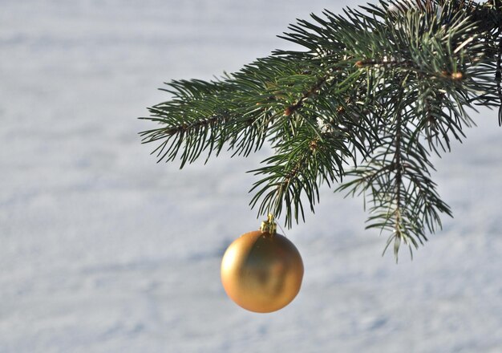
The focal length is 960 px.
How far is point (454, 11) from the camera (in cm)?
64.9
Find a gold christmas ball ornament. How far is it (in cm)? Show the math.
Location: (262, 269)
Endpoints: (257, 312), (269, 215)
Span in pixels = sqrt((269 - 257)**2 + (312 - 215)**2) = 98 px
Physical span ~ 7.0 cm
Distance from the camera = focal length * physical span / span in pixels = 960 * 7.0 / 98 = 68.6 cm
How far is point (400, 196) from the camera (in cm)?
66.6
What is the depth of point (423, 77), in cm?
57.3
